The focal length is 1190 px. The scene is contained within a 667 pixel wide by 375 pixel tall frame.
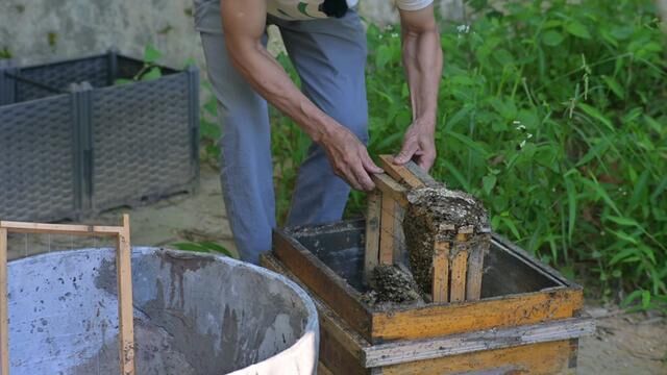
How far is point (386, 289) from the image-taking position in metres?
3.16

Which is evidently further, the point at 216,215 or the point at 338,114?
the point at 216,215

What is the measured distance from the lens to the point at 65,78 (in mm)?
5176

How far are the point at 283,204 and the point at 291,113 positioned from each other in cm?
141

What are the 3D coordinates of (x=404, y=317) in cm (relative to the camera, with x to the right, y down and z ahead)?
(17, 31, 284)

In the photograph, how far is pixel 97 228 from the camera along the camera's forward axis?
7.68ft

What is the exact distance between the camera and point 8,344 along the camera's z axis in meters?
2.63

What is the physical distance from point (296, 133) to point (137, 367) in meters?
1.94

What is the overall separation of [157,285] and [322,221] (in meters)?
1.11

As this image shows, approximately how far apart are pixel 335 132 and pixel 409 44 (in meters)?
0.58

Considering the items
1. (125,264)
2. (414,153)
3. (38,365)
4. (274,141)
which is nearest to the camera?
(125,264)

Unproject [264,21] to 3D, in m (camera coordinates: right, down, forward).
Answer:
(-0.19, -0.45, 3.24)

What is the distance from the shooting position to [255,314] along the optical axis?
9.04 ft

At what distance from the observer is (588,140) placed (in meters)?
4.59

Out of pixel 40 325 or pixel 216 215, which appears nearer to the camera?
pixel 40 325

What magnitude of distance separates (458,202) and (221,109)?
3.01 ft

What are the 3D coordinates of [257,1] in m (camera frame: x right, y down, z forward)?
(-0.20, -0.49, 3.15)

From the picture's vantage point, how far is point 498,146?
4492mm

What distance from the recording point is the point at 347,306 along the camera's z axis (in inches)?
117

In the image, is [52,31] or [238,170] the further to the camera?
[52,31]

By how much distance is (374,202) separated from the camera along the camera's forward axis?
343 centimetres

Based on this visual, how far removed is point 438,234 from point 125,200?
2.30m

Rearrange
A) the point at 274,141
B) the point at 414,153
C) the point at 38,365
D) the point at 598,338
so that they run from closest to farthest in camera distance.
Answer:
the point at 38,365, the point at 414,153, the point at 598,338, the point at 274,141
